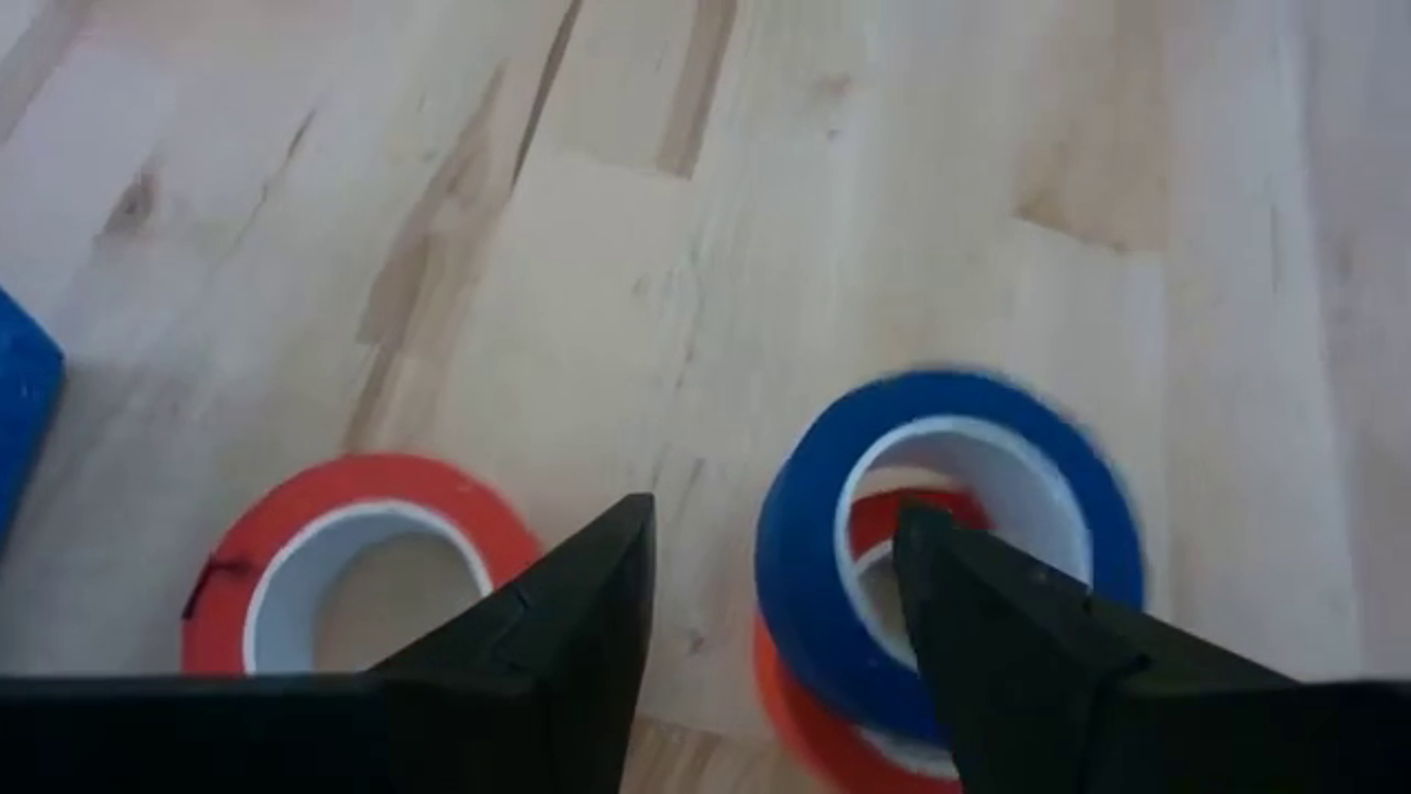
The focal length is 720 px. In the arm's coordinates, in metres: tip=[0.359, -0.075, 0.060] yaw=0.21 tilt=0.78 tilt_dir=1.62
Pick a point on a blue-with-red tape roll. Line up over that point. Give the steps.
Blue-with-red tape roll: pixel (801, 552)
Spot straight below the gripper: (723, 587)
Gap right in the picture ≈ 0.008 m
Gap up in the picture ≈ 0.001 m
Picture right, in the arm's axes = (cos(yaw), sin(yaw)) = (cos(0.21), sin(0.21)) = (0.978, 0.208)
Picture up, in the arm's axes = (-sin(yaw), cos(yaw)) = (-0.208, 0.978)
Move = gap right * picture right + gap up * picture up = 0.008 * (0.978, 0.208) + 0.001 * (-0.208, 0.978) = (0.008, 0.003) m
Goal = tip + move = (0.359, -0.075) + (0.008, 0.003) = (0.367, -0.072) m
Length of the move = sqrt(0.008^2 + 0.003^2) = 0.009 m
Lined up before moving (within 0.02 m)? 0.009 < 0.02, so yes
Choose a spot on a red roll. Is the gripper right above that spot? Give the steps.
Red roll: pixel (364, 576)
Spot straight below the gripper: (723, 587)
Gap right in the picture ≈ -0.076 m
Gap up in the picture ≈ 0.001 m
Picture right, in the arm's axes = (cos(yaw), sin(yaw)) = (cos(0.21), sin(0.21)) = (0.978, 0.208)
Picture up, in the arm's axes = (-sin(yaw), cos(yaw)) = (-0.208, 0.978)
Move = gap right * picture right + gap up * picture up = -0.076 * (0.978, 0.208) + 0.001 * (-0.208, 0.978) = (-0.075, -0.015) m
Goal = tip + move = (0.359, -0.075) + (-0.075, -0.015) = (0.284, -0.090) m
Length of the move = sqrt((-0.075)^2 + (-0.015)^2) = 0.076 m
Lined up (within 0.02 m)? 0.076 >= 0.02, so no
